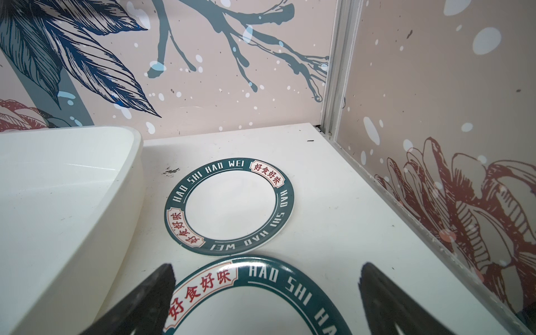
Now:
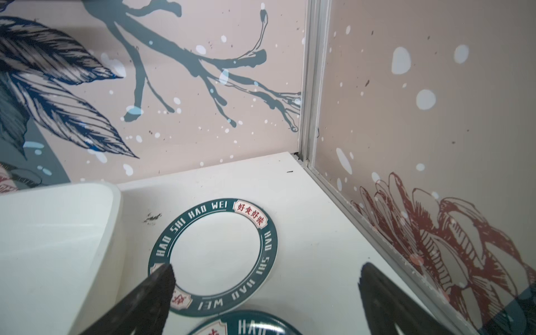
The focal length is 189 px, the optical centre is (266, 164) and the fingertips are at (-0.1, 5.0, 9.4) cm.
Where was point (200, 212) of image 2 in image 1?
[216, 169]
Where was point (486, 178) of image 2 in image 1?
out of view
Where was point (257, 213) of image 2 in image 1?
[274, 173]
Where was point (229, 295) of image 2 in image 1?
[241, 242]
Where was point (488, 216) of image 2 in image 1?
out of view
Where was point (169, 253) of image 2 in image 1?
[185, 200]
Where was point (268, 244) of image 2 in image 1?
[283, 202]
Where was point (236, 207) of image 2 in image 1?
[253, 166]
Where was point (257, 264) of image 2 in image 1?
[272, 218]
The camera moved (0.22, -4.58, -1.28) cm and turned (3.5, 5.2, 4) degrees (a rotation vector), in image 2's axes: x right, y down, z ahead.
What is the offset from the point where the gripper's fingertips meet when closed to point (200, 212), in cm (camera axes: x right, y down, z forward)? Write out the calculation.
In image 1: (216, 169)
Lens distortion: small, but non-square pixels can throw off triangulation
Depth ≈ 33.3 cm
Right of the camera ≈ -11.8 cm
Down from the camera ≈ 8.0 cm
From the fingertips = (right, down, depth) - fingertips = (-11.8, 8.0, 33.3) - (-0.1, 5.0, 9.4) = (-11.7, 3.0, 23.9) cm
Would the fingertips close on that exact spot? no
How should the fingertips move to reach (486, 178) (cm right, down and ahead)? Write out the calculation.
In image 1: out of view, so can't triangulate
Depth ≈ 19.6 cm
Right of the camera = (x - centre x) × depth / focal length = (486 - 266) × 19.6 / 189 = 22.8 cm
Down from the camera = (y - centre y) × depth / focal length = (178 - 164) × 19.6 / 189 = 1.5 cm
From the fingertips = (right, down, depth) - fingertips = (22.8, 1.5, 19.6) - (-0.1, 5.0, 9.4) = (22.9, -3.5, 10.2) cm
Would the fingertips close on that exact spot? no
